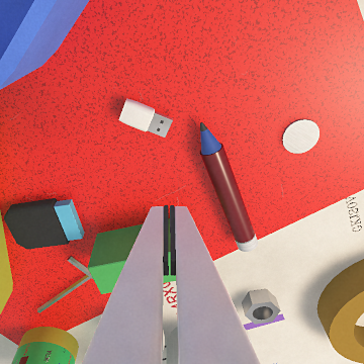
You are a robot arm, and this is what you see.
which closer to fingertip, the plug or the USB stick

I'd say the USB stick.

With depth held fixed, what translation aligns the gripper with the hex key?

8 centimeters left and 13 centimeters down.

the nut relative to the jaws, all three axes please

To get to the nut: 8 centimeters right, 14 centimeters down and 6 centimeters forward.

